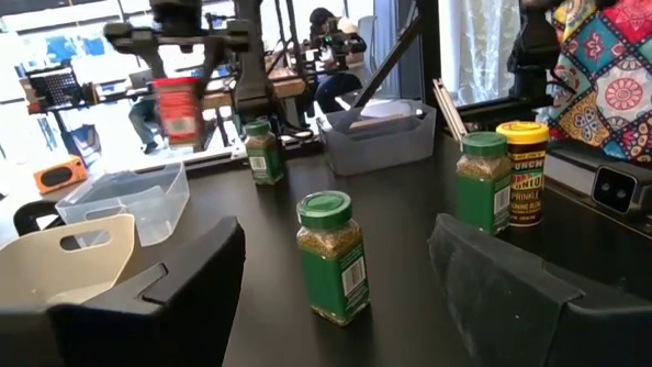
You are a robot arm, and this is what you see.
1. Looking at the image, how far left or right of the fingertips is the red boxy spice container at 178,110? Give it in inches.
left: 6.2 in
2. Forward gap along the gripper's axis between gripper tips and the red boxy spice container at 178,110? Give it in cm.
32.0 cm
